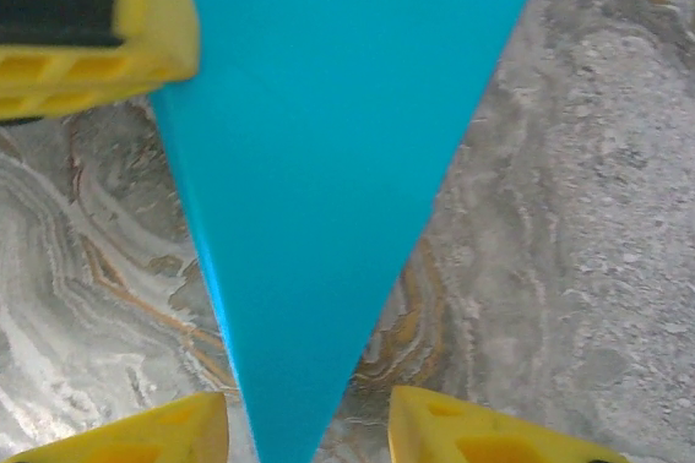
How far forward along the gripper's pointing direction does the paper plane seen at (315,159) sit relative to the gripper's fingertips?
Roughly 5.5cm ahead of the tips.
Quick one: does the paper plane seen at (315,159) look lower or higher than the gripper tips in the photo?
In the photo, the paper plane seen at (315,159) appears higher than the gripper tips.
